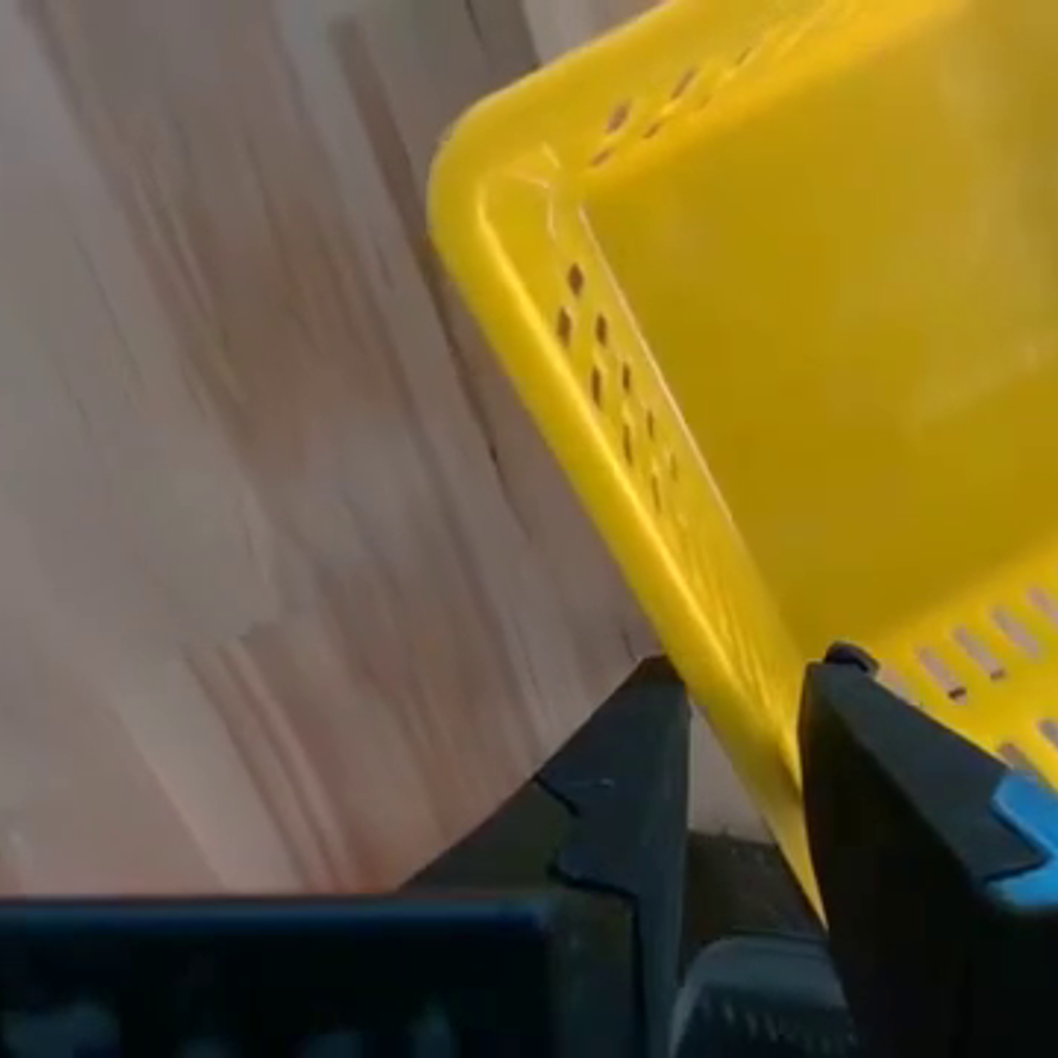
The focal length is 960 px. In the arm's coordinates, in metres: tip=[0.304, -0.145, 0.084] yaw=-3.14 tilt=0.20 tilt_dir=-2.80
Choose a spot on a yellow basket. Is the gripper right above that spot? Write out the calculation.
Yellow basket: at (1027, 312)
Spot straight below the gripper: (747, 697)
Offset right in the picture ≈ 0.082 m
Offset up in the picture ≈ 0.037 m
Picture right, in the arm's axes = (cos(yaw), sin(yaw)) = (cos(-3.14), sin(-3.14)) = (-1.000, -0.002)
Picture up, in the arm's axes = (-sin(yaw), cos(yaw)) = (0.002, -1.000)
Move = offset right · picture right + offset up · picture up = 0.082 · (-1.000, -0.002) + 0.037 · (0.002, -1.000) = (-0.082, -0.037) m
New position = tip + move = (0.304, -0.145) + (-0.082, -0.037) = (0.222, -0.182) m
Distance to move = √((-0.082)² + (-0.037)²) = 0.090 m
Lined up (within 0.02 m)? 0.090 ≥ 0.02, so no
